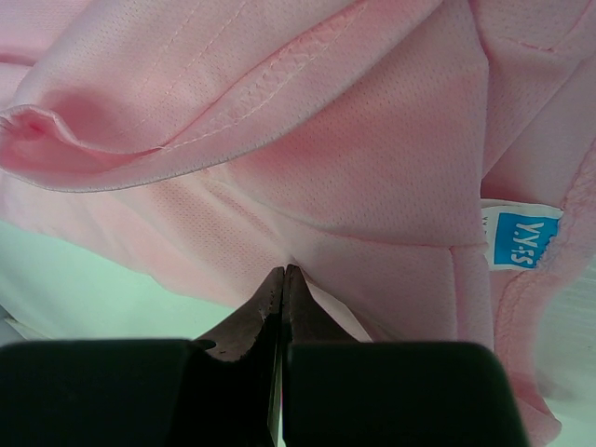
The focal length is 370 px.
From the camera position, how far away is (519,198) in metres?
0.10

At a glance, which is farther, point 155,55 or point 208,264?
point 208,264

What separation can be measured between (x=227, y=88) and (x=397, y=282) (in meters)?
0.07

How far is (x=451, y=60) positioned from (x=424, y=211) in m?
0.03

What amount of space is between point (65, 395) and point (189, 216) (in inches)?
4.75

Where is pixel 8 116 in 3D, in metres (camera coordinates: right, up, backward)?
(-0.086, 0.032, -0.108)

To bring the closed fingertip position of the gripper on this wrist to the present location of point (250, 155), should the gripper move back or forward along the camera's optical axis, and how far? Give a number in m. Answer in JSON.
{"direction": "back", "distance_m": 0.042}

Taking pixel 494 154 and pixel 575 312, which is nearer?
pixel 494 154

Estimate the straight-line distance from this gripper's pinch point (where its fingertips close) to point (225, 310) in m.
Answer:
0.07

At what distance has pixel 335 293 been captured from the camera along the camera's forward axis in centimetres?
12.6

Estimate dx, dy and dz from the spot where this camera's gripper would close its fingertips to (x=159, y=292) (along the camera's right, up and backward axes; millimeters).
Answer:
(-85, -24, -87)

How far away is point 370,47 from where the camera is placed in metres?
0.07

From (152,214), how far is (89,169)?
47 mm

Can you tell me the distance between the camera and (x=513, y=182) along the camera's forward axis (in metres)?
0.10

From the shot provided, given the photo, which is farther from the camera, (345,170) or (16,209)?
(16,209)

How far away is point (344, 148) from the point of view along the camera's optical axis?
9.5cm

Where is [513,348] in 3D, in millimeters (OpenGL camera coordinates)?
(76, -44, -130)

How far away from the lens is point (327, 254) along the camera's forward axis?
117 millimetres

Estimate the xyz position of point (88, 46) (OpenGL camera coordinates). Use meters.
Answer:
(-0.058, 0.050, -0.101)

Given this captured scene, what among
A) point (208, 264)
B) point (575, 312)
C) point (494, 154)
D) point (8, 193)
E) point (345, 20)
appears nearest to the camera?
point (345, 20)

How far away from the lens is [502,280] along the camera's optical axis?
0.381 feet

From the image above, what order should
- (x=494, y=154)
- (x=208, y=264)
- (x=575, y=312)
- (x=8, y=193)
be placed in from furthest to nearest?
(x=8, y=193) > (x=208, y=264) > (x=575, y=312) > (x=494, y=154)

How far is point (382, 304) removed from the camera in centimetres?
11.6

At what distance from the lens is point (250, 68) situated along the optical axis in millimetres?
87

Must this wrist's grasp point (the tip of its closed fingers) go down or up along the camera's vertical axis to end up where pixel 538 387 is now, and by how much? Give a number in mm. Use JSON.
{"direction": "down", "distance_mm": 42}

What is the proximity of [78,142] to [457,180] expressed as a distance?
0.11 m
